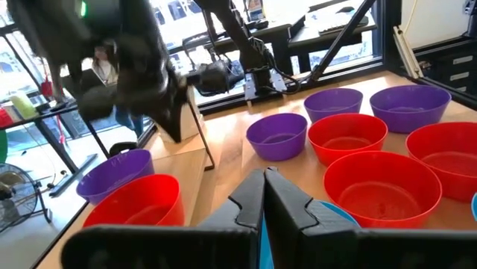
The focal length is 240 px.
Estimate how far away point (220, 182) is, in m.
0.438
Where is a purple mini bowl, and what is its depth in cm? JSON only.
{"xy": [277, 133], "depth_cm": 51.8}
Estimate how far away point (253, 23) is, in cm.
114.0
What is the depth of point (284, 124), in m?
0.509
